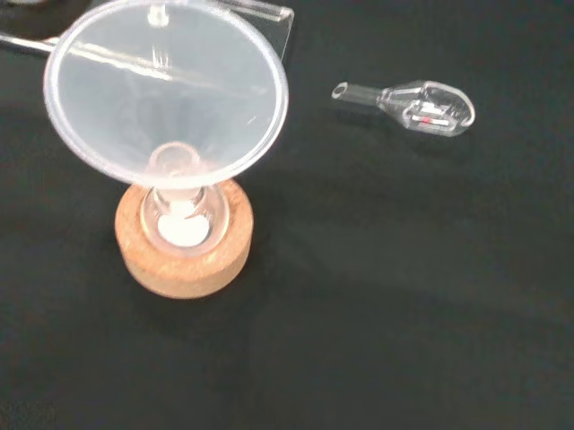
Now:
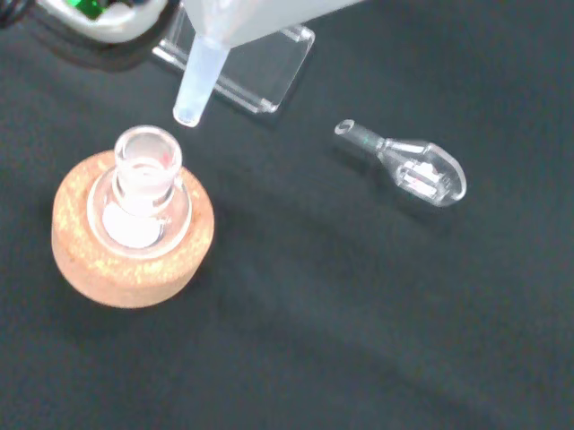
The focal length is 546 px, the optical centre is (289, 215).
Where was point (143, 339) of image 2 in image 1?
[219, 318]
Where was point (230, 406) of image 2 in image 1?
[305, 354]
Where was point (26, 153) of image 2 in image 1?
[82, 194]
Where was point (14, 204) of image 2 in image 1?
[86, 238]
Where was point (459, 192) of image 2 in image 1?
[469, 117]
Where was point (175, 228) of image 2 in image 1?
[218, 221]
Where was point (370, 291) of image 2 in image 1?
[403, 229]
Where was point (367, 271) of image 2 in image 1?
[396, 213]
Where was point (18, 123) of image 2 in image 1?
[68, 171]
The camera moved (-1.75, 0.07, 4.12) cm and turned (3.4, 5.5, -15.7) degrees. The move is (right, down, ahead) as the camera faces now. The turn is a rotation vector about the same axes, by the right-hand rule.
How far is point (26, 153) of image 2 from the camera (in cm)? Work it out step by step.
Match in image 1: (82, 194)
Lens distortion: small
Corrected for the turn = (82, 194) rotated by (-3.4, -5.5, 15.7) degrees = (31, 161)
Shift in y = 161 - 153 = 8 px, too small to triangulate
Estimated depth ≈ 30.0 cm
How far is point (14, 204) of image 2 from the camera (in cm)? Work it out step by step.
Match in image 1: (86, 238)
Lens distortion: small
Corrected for the turn = (86, 238) rotated by (-3.4, -5.5, 15.7) degrees = (21, 206)
Shift in x = 21 - 14 = 7 px, too small to triangulate
Estimated depth ≈ 28.5 cm
